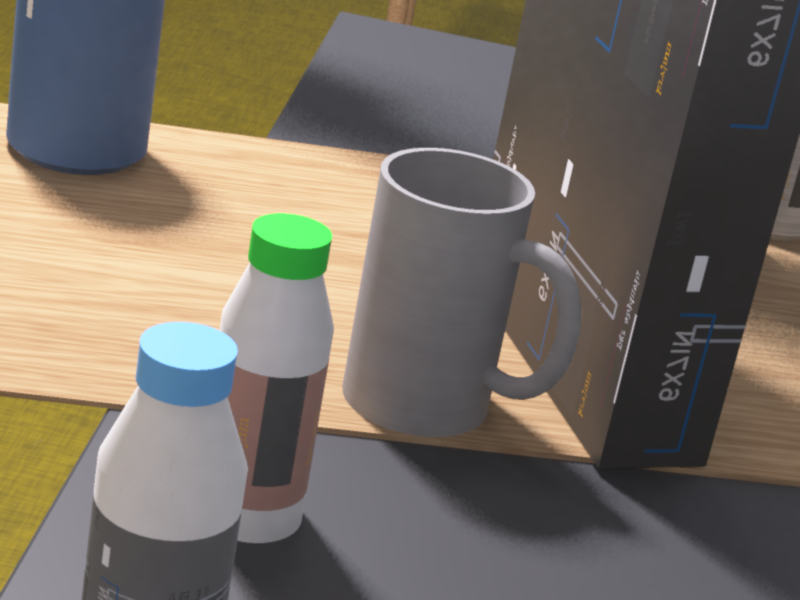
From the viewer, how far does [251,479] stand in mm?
718

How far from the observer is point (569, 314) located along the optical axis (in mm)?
788

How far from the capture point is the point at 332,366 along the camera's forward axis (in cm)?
86.4

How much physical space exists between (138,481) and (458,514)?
0.23 meters

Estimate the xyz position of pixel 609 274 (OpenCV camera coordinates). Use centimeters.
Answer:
(9.1, -1.1, 81.3)

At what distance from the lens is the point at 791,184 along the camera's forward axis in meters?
1.07

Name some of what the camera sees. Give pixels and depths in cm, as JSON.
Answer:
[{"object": "mug", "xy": [448, 294], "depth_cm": 79.0}]

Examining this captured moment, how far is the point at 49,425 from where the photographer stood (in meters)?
2.03

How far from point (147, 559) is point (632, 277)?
288 millimetres

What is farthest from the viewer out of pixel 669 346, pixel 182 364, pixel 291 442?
pixel 669 346

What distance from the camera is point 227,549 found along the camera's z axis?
596 mm

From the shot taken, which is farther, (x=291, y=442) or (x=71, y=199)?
(x=71, y=199)

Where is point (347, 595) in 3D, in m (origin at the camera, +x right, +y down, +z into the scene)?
(-0.020, 0.112, 0.711)

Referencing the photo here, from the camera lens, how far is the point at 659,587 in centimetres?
75.1

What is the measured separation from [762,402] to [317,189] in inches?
11.17

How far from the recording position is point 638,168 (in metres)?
0.79

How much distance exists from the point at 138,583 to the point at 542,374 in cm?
26.6

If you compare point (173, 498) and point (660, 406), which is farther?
point (660, 406)
